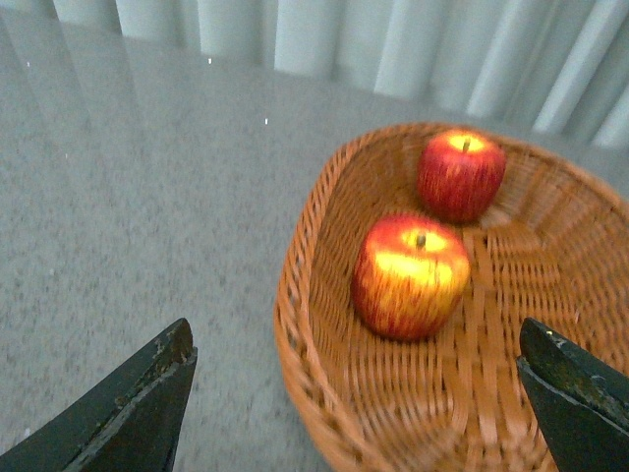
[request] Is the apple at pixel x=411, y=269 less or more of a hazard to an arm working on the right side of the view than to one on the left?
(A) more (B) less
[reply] A
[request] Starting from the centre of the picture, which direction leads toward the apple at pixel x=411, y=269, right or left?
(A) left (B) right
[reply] B
